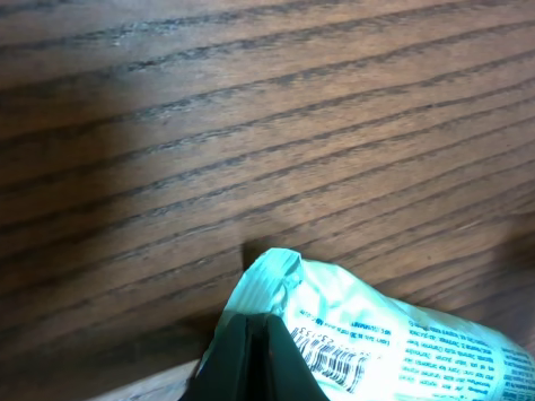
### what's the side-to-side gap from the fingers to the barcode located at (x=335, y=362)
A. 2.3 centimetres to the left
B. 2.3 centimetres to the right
B

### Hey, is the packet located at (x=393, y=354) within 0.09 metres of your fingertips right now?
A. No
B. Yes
B

